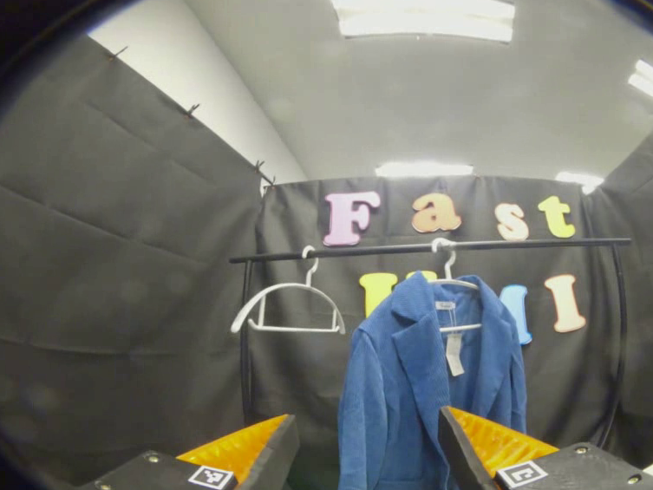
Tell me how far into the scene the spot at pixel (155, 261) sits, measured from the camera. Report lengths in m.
0.88
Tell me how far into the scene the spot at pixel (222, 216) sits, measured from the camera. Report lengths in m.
1.29
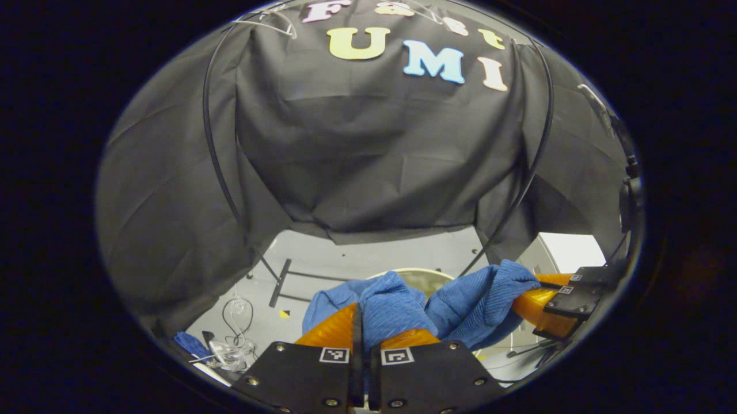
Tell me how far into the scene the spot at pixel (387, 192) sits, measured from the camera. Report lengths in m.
1.10
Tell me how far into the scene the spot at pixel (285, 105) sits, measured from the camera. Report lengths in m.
0.74
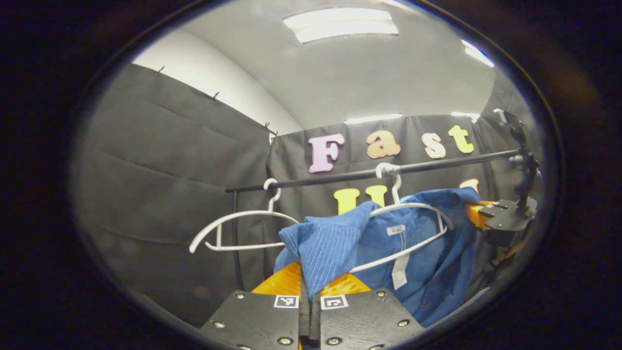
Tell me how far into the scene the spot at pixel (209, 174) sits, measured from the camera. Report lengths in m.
0.83
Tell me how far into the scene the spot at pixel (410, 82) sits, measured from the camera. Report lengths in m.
1.58
